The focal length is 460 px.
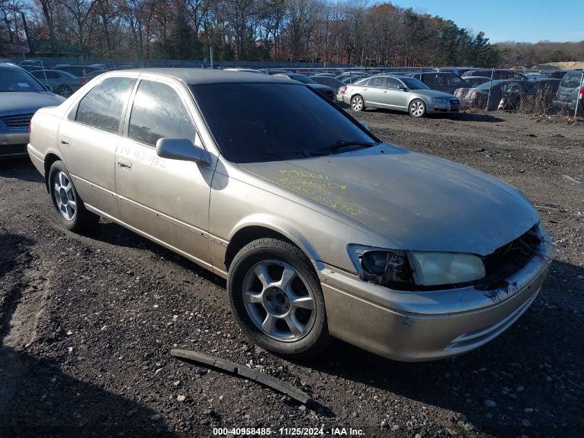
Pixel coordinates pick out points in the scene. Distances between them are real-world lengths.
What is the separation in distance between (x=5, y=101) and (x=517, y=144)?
11.0 m

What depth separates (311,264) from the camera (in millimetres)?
2617

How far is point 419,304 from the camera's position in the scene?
2.32 m

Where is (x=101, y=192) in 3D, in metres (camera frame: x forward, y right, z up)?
(4.23, -1.74, 0.24)

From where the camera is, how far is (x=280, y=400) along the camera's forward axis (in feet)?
8.42

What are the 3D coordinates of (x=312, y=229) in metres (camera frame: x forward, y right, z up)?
(2.59, 0.12, -0.06)

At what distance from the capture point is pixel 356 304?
96.3 inches

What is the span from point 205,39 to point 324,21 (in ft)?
80.7

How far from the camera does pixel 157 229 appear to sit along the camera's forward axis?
374 cm

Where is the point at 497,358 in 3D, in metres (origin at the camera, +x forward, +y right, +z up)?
(3.00, 1.33, -0.91)

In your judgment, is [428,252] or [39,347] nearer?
[428,252]

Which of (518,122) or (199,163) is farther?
(518,122)

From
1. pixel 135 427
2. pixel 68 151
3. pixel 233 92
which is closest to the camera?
pixel 135 427

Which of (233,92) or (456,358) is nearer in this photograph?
(456,358)

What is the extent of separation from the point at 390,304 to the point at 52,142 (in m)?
4.10

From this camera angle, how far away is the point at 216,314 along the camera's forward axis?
3473 millimetres

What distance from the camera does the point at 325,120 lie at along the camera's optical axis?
399 centimetres

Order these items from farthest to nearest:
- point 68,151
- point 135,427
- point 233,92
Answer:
point 68,151, point 233,92, point 135,427

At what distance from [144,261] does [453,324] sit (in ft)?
9.75

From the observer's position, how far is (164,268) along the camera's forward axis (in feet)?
13.7

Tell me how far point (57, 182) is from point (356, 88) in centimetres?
1597

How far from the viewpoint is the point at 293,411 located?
250cm

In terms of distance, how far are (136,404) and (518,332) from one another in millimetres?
2597
